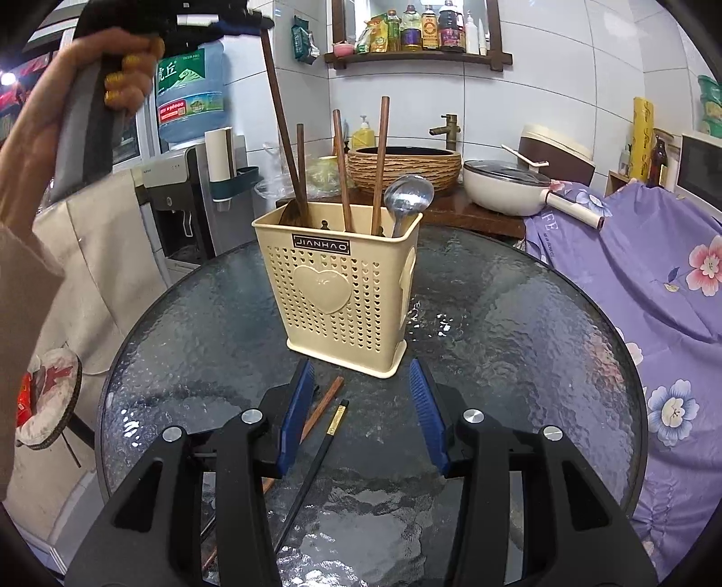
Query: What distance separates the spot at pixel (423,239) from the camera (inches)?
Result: 22.6 inches
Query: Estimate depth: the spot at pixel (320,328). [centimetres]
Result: 28.0 centimetres
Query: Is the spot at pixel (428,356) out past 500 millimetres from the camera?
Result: no
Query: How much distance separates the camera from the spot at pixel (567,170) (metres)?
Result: 0.676 metres
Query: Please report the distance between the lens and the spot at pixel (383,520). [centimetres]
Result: 15.9 centimetres
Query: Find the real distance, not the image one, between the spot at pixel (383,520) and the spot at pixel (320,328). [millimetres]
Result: 193 millimetres
